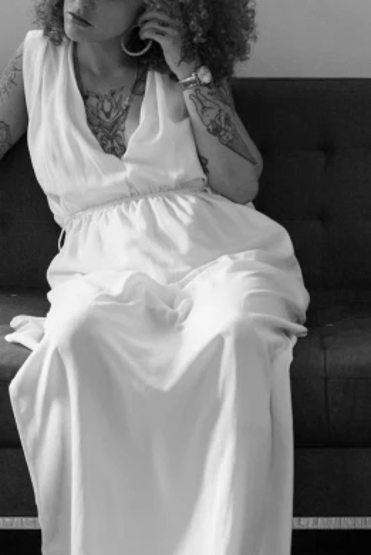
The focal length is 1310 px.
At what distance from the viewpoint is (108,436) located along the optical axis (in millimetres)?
2196

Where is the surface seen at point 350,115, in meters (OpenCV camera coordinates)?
(0.36, -0.36, 2.90)

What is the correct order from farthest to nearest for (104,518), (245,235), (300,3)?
1. (300,3)
2. (245,235)
3. (104,518)

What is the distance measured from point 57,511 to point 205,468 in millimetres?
271

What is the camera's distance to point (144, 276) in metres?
2.48

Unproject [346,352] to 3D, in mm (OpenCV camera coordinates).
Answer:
(284, 132, 2332)

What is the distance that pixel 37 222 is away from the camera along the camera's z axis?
2.89 meters

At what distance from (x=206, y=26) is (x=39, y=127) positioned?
41 cm

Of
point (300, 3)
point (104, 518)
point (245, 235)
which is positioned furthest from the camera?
point (300, 3)

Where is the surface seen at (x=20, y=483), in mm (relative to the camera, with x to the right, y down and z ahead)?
(-291, 363, 2303)

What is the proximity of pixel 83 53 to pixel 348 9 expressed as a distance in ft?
2.50

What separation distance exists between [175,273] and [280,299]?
0.22 metres

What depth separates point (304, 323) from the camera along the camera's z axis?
2.61m

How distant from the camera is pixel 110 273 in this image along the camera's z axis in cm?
253

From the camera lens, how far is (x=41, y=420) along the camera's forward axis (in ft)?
7.32

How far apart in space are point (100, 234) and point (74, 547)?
729 millimetres

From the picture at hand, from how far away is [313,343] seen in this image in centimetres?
238

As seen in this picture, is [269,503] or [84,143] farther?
[84,143]

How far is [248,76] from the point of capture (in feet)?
10.7

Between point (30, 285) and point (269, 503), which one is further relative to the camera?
point (30, 285)

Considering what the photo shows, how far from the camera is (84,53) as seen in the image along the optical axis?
2.78 meters

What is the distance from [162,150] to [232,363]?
0.64 meters

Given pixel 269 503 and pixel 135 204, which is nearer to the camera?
pixel 269 503
